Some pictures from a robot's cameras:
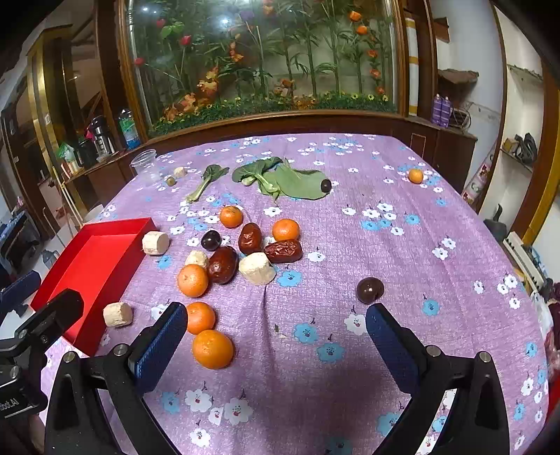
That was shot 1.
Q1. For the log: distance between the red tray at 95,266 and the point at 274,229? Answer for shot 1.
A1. 32.8 centimeters

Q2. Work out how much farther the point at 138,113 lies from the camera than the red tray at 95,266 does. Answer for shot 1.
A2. 79.0 centimeters

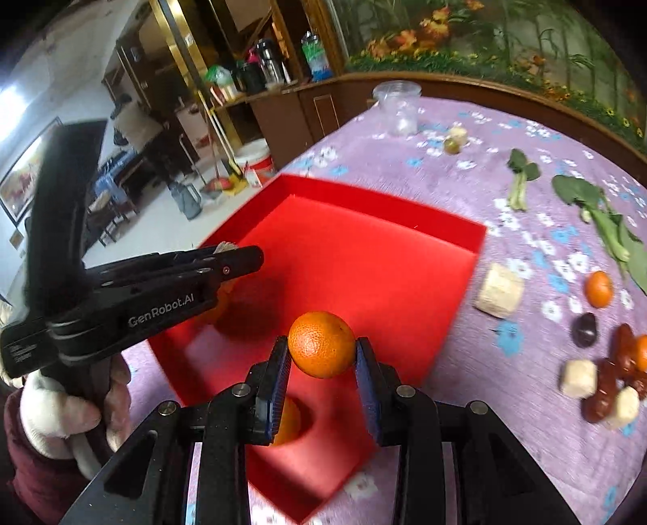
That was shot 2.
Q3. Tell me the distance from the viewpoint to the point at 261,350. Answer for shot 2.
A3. 18.2 centimeters

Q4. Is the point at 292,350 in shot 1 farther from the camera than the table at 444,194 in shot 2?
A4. no

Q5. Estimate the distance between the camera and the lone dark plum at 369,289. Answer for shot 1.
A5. 18.9 centimeters

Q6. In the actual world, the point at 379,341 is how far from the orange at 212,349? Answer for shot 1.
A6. 12.9 centimeters

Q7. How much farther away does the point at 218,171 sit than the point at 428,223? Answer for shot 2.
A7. 181.0 centimeters

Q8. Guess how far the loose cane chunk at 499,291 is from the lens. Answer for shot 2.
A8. 13.3 centimeters

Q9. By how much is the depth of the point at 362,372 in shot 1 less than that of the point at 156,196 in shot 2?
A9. 257.2 centimeters

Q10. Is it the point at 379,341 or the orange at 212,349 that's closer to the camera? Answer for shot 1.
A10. the point at 379,341

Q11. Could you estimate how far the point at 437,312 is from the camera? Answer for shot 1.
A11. 17.2 centimeters

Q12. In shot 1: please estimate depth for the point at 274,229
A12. 26.6 centimeters

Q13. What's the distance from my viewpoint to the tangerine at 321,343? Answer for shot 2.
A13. 10.5 centimeters

